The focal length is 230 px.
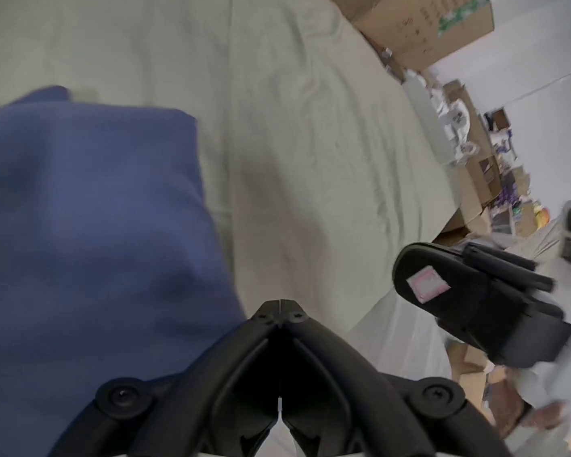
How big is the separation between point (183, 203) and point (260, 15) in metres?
0.283

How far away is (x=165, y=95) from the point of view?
0.427 ft

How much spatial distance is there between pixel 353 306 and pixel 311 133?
0.177m

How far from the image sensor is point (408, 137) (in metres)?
0.425

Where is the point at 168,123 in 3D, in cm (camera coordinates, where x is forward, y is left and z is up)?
(12.6, 7.7, 6.7)

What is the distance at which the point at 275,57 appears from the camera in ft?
0.691

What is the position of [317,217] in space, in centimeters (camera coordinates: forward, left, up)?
(20.0, -2.8, 0.9)

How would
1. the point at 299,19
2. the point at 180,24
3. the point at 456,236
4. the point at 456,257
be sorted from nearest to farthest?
the point at 456,257 < the point at 180,24 < the point at 299,19 < the point at 456,236

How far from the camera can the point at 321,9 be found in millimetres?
353

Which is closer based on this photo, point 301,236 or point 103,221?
point 103,221

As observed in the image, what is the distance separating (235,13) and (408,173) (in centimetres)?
36.6

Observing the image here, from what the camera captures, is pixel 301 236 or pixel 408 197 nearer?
pixel 301 236

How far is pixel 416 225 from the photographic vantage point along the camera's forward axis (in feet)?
1.119

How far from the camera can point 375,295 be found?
9.29 inches

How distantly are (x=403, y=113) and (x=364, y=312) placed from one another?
467mm

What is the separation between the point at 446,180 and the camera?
0.587m

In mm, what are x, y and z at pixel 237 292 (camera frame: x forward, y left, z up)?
(141, 30, -41)

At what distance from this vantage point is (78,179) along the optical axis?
0.089 metres

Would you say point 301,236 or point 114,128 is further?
point 301,236

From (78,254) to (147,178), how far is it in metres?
0.058

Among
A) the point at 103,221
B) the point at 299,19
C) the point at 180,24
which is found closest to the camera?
the point at 103,221

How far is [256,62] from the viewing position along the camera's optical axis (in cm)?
19.1

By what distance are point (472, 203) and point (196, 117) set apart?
1269 millimetres
